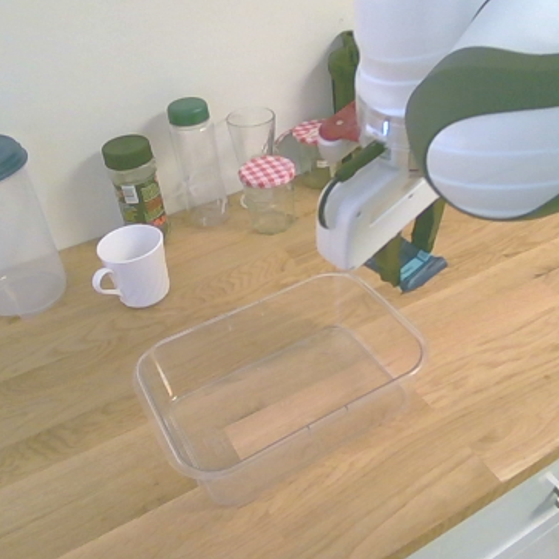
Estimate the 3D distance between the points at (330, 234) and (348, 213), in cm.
3.3
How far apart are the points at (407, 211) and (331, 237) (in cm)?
7.6
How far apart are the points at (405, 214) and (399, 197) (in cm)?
2.6
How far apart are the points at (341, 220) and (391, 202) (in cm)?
5.4
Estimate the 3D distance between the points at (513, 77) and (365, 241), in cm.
22.1
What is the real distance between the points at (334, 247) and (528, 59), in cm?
22.9
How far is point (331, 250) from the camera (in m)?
0.483
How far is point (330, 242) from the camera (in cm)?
47.8
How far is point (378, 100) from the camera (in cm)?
42.0
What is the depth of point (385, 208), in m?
0.480
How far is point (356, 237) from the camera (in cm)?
46.6
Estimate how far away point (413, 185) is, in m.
0.493
